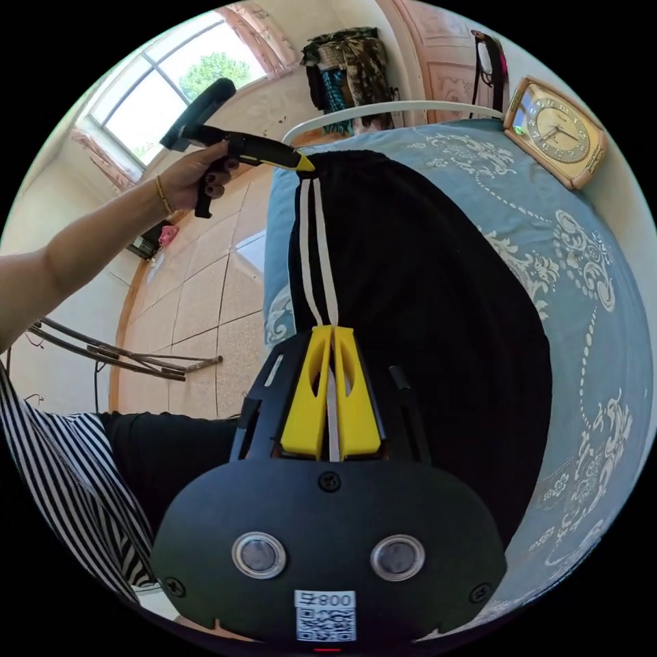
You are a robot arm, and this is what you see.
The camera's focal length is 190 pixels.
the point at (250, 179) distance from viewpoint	192 cm
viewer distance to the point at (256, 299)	116 cm
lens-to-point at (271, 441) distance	6 cm
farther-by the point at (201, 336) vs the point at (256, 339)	19 cm
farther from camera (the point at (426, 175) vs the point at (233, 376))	the point at (233, 376)
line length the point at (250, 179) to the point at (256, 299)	203 cm
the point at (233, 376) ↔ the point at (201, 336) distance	50 cm
